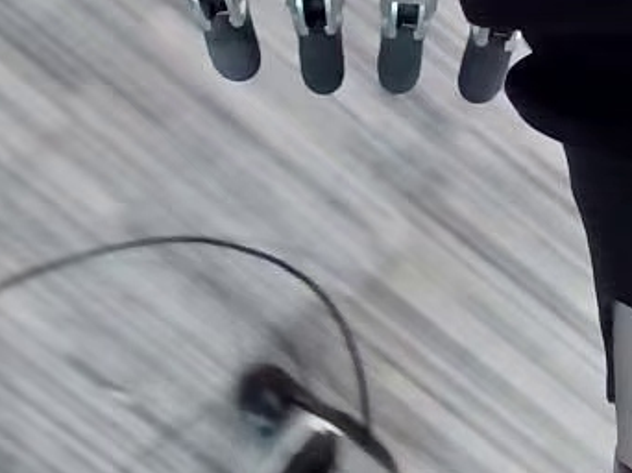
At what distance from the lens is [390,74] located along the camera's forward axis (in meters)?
0.195

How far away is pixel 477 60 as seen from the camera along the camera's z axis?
174 millimetres

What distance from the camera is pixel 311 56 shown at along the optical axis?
18.9 cm

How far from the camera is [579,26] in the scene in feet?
0.187

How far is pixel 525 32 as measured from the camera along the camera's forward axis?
67mm

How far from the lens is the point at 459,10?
59.8cm

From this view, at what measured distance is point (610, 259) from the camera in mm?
74

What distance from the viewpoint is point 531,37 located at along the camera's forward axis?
6.7cm
